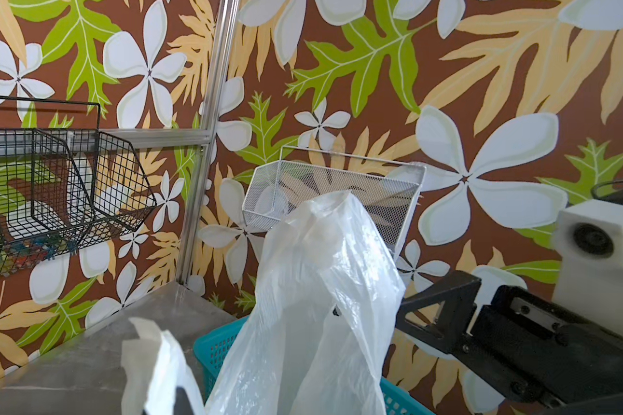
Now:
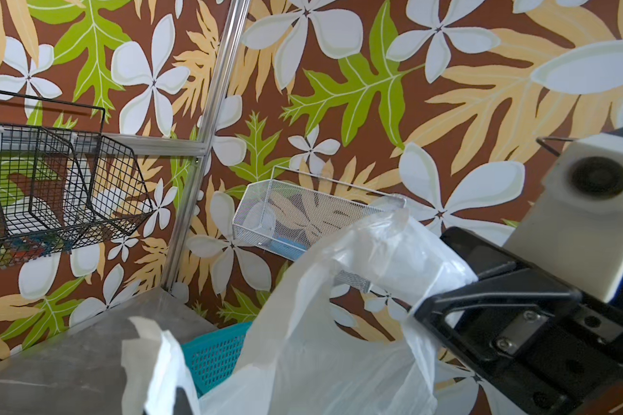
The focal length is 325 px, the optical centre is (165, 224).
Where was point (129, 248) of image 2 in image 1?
[139, 244]
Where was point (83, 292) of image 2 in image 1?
[97, 292]
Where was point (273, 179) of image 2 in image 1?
[282, 160]
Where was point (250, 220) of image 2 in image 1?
[261, 205]
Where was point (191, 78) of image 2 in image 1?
[188, 64]
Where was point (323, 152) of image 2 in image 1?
[332, 126]
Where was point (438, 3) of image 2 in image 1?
out of view
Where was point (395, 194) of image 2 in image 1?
[414, 162]
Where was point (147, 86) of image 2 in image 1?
[143, 76]
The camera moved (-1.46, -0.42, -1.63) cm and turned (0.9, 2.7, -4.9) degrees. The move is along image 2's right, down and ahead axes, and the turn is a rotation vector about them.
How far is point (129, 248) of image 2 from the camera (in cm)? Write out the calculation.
In image 1: (139, 244)
Lens distortion: small
Without the rotation = (139, 244) rotated by (-0.9, -2.7, 4.9) degrees = (122, 246)
Disparity in x = 122 - 129 = -7 px, too small to triangulate
Depth ≈ 79.1 cm
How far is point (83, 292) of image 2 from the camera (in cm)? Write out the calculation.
In image 1: (97, 292)
Lens distortion: small
Without the rotation = (97, 292) rotated by (-0.9, -2.7, 4.9) degrees = (75, 291)
Disparity in x = 75 - 83 = -8 px, too small to triangulate
Depth ≈ 72.1 cm
